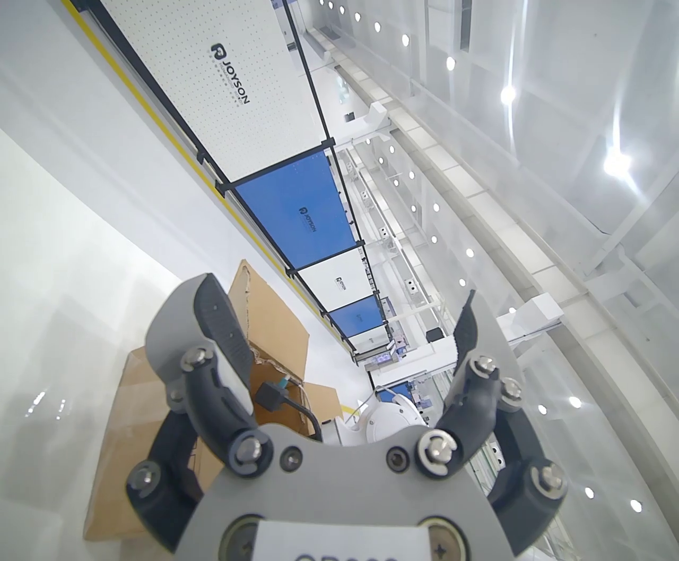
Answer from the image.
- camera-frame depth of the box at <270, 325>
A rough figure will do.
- 49 cm
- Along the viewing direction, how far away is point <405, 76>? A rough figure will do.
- 942 cm
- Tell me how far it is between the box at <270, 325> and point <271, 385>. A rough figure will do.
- 15 cm
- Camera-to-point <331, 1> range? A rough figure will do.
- 989 cm
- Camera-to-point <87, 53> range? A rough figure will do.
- 125 cm
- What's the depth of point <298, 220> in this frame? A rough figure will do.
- 293 cm
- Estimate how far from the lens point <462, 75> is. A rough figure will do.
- 750 cm
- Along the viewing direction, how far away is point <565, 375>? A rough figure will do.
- 686 cm
